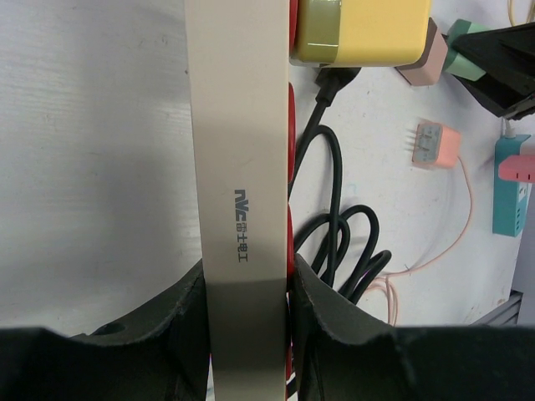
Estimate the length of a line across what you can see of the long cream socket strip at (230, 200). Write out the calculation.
Real span ≈ 2.7 cm
Endpoints: (198, 200), (287, 200)
Span in pixels = 287 - 198 = 89 px
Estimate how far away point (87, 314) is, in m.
0.165
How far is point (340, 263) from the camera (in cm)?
28.9
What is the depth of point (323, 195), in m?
0.260
